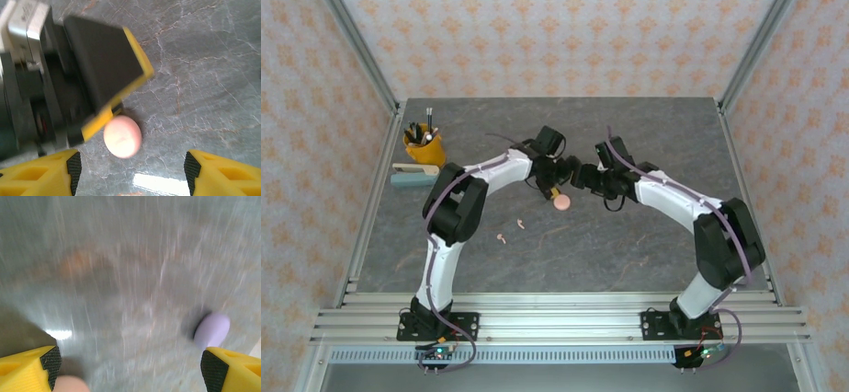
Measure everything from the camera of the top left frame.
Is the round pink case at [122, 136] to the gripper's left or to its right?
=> left
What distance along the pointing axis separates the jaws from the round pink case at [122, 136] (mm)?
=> 75 mm
